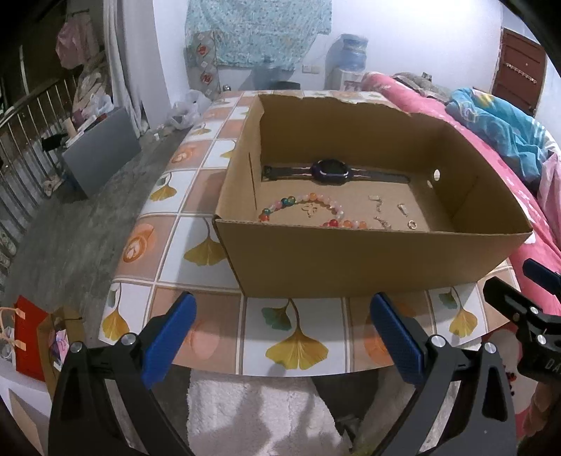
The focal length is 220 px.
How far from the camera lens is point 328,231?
0.112 m

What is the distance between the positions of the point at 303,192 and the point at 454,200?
0.231 metres

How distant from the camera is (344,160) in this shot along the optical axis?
1.061 feet

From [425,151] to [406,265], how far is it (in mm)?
263

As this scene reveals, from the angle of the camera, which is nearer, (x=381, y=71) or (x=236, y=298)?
(x=236, y=298)

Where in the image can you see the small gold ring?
(411, 225)

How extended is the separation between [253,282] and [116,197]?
1287 millimetres

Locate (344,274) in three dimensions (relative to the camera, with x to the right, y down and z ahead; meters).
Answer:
(0.048, 0.028, 0.156)

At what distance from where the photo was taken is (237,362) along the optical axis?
162 mm

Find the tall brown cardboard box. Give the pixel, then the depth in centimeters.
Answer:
[372, 260], 13.8 centimeters

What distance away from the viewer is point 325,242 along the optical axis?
0.121 meters

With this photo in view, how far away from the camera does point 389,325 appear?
0.083m

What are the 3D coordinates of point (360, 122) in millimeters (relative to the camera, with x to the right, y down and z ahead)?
(116, -166, 268)

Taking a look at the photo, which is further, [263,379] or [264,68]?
[264,68]

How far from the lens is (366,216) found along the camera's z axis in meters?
0.260

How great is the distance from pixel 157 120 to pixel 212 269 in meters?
1.874

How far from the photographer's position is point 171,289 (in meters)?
0.200

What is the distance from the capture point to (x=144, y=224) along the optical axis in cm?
25.1

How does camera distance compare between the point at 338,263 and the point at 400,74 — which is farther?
the point at 400,74
